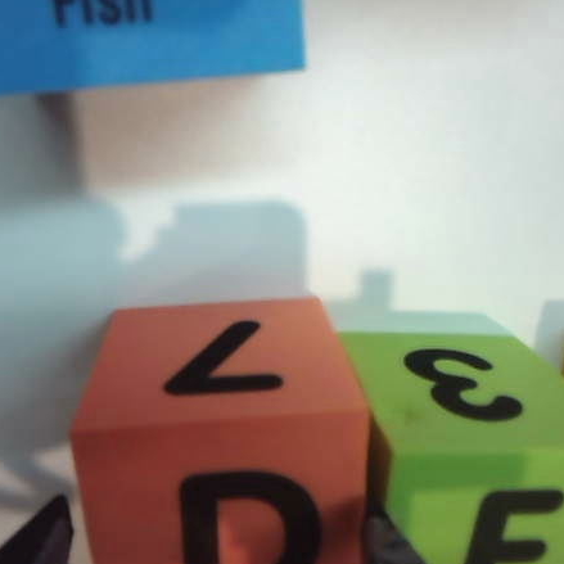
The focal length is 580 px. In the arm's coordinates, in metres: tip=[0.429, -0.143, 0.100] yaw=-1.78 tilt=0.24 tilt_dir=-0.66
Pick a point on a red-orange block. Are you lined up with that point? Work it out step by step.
Red-orange block: pixel (222, 454)
Spot straight below the gripper: (214, 499)
Offset right in the image ~ 0.002 m
Offset up in the image ~ 0.010 m
Image right, in the arm's axes = (cos(yaw), sin(yaw)) = (cos(-1.78), sin(-1.78)) = (-0.208, -0.978)
Image up, in the arm's axes = (-sin(yaw), cos(yaw)) = (0.978, -0.208)
Move = offset right * image right + offset up * image up = 0.002 * (-0.208, -0.978) + 0.010 * (0.978, -0.208) = (0.009, -0.004) m
New position = tip + move = (0.429, -0.143) + (0.009, -0.004) = (0.438, -0.147) m
Distance to move = sqrt(0.009**2 + (-0.004)**2) = 0.010 m
Lined up (within 0.02 m)? 0.010 < 0.02, so yes
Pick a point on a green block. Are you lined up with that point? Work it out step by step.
Green block: pixel (491, 454)
Spot straight below the gripper: (214, 499)
Offset right in the image ~ 0.050 m
Offset up in the image ~ 0.005 m
Image right, in the arm's axes = (cos(yaw), sin(yaw)) = (cos(-1.78), sin(-1.78)) = (-0.208, -0.978)
Image up, in the arm's axes = (-sin(yaw), cos(yaw)) = (0.978, -0.208)
Move = offset right * image right + offset up * image up = 0.050 * (-0.208, -0.978) + 0.005 * (0.978, -0.208) = (-0.006, -0.050) m
New position = tip + move = (0.429, -0.143) + (-0.006, -0.050) = (0.423, -0.193) m
Distance to move = sqrt((-0.006)**2 + (-0.050)**2) = 0.050 m
Lined up (within 0.02 m)? 0.050 >= 0.02, so no
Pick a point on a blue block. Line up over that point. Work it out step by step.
Blue block: pixel (100, 28)
Spot straight below the gripper: (214, 499)
Offset right in the image ~ -0.014 m
Offset up in the image ~ 0.074 m
Image right, in the arm's axes = (cos(yaw), sin(yaw)) = (cos(-1.78), sin(-1.78)) = (-0.208, -0.978)
Image up, in the arm's axes = (-sin(yaw), cos(yaw)) = (0.978, -0.208)
Move = offset right * image right + offset up * image up = -0.014 * (-0.208, -0.978) + 0.074 * (0.978, -0.208) = (0.075, -0.002) m
New position = tip + move = (0.429, -0.143) + (0.075, -0.002) = (0.504, -0.145) m
Distance to move = sqrt(0.075**2 + (-0.002)**2) = 0.075 m
Lined up before moving (within 0.02 m)? 0.075 >= 0.02, so no
